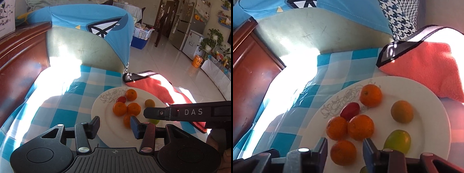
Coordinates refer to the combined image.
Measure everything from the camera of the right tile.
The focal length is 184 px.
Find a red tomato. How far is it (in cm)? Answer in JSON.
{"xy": [350, 111], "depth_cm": 25.5}
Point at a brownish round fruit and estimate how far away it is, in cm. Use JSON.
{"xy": [402, 111], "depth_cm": 20.6}
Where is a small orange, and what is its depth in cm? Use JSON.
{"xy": [343, 152], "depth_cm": 20.9}
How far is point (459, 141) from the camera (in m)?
0.171
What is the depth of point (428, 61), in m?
0.244
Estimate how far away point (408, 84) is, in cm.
23.9
